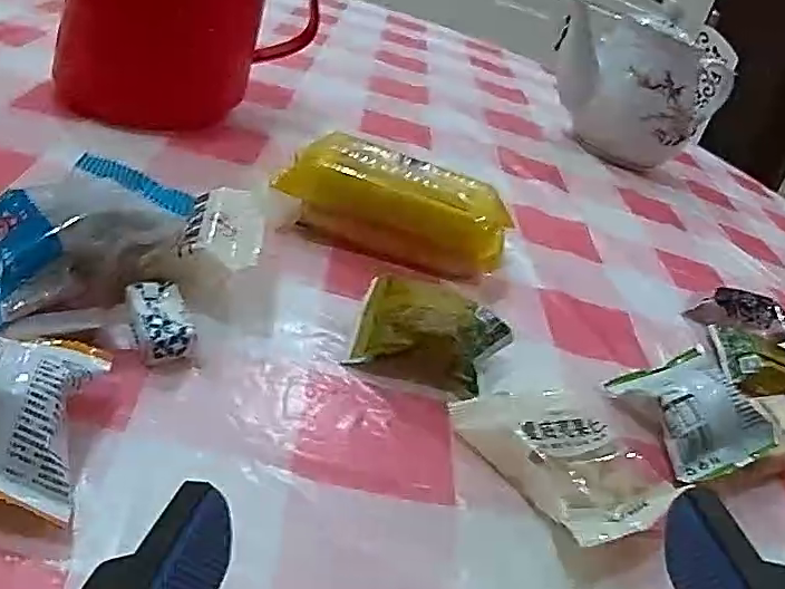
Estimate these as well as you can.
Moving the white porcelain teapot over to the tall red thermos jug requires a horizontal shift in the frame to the left.
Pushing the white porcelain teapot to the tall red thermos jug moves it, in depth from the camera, closer
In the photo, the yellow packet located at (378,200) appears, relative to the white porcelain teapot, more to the left.
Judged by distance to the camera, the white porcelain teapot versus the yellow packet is farther.
